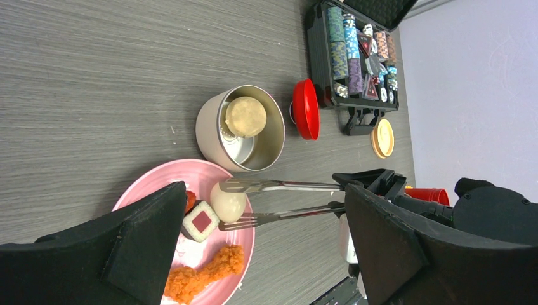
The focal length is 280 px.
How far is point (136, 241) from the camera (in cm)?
9.4
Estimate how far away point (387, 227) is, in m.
0.095
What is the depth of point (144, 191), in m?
0.305
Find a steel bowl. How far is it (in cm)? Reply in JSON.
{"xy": [209, 130], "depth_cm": 34.2}
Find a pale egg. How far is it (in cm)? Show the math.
Pixel: (227, 202)
Edge pixels: (210, 198), (244, 211)
Size in pixels = √((244 - 210)² + (211 - 198)²) = 36 px
Real size ≈ 5.0 cm
Depth = focal length · real size / size in pixels = 280 · 5.0 / 36 = 38.9 cm
